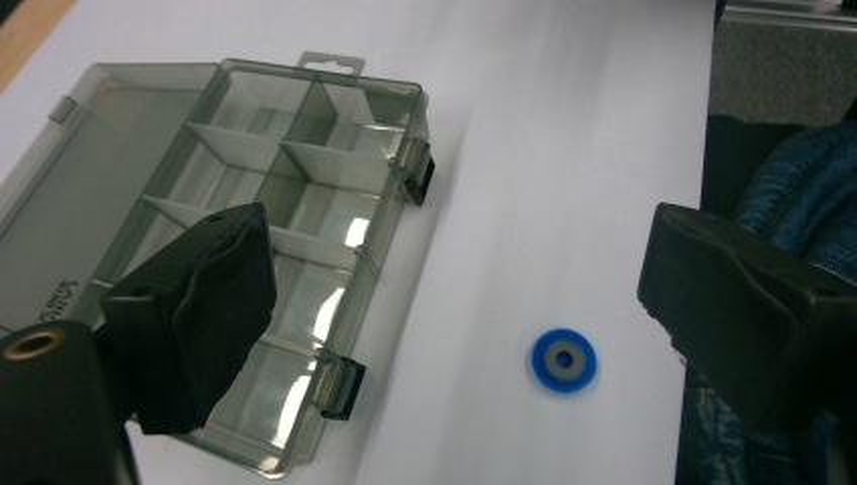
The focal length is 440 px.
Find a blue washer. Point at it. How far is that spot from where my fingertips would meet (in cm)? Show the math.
Where the fingertips would meet: pixel (467, 250), depth ~ 11.2 cm
Blue washer: pixel (562, 360), depth ~ 20.5 cm
Ahead = object depth - fingertip depth = 20.5 - 11.2 = 9.3 cm
Right of the fingertips ~ 5.3 cm
Down from the fingertips ~ 5.3 cm
Distance = sqrt(ahead**2 + right**2 + down**2) = sqrt(9.3**2 + 5.3**2 + 5.3**2) = 11.9 cm
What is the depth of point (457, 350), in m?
0.217
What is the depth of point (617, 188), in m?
0.240
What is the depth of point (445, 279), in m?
0.233
